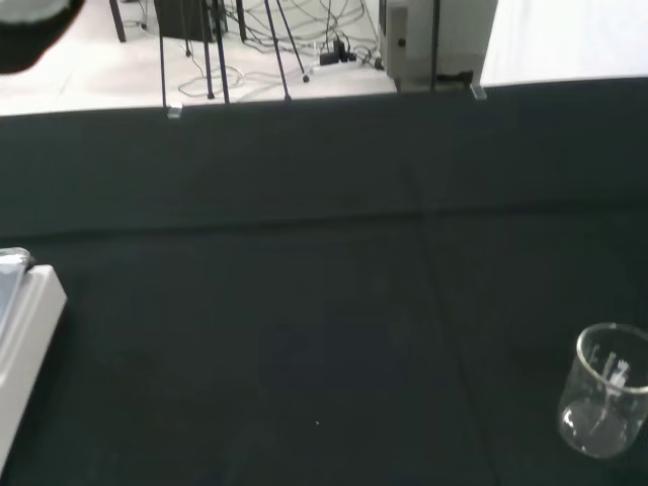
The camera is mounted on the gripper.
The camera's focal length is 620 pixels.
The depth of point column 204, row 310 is 25.8 in.
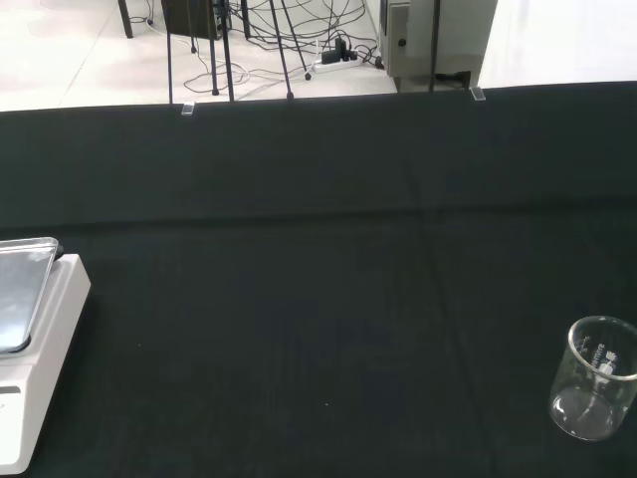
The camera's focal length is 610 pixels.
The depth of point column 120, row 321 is 26.2 in.
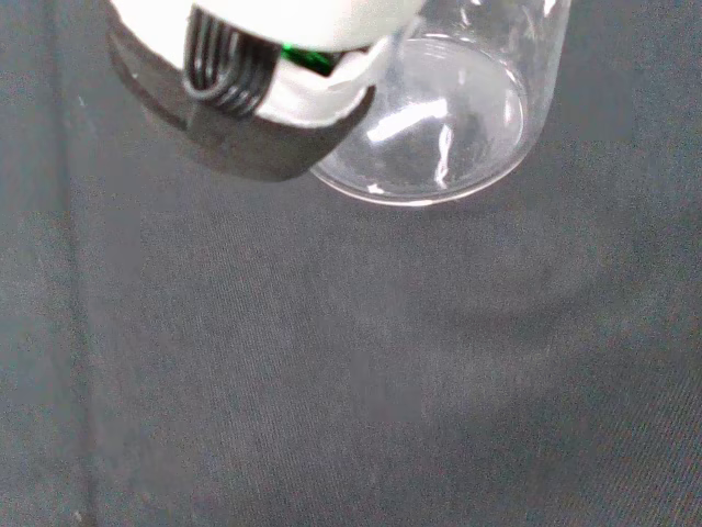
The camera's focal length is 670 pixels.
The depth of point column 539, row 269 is 6.9 in.
